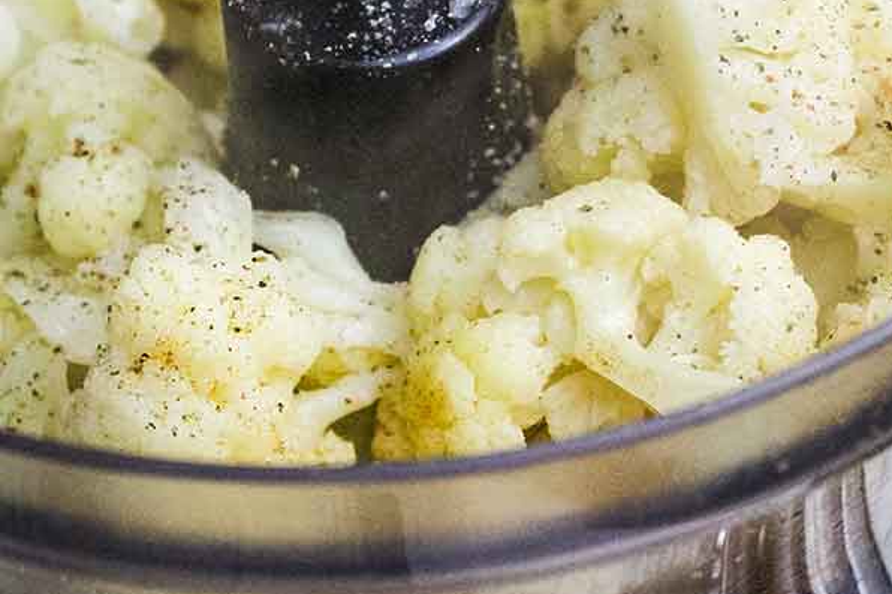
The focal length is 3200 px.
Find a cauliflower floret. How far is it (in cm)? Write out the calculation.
Pixel: (585, 319)
Endpoints: (406, 358), (795, 274)
Span in pixels = sqrt((795 - 406)^2 + (358 - 274)^2) = 398 px
Real span ≈ 5.2 cm
Depth = focal length * real span / span in pixels = 3200 * 5.2 / 398 = 41.8 cm
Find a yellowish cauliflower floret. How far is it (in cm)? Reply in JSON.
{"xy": [825, 68], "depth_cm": 43.6}
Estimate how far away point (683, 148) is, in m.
0.442
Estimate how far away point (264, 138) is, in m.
0.463
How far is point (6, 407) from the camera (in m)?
0.426
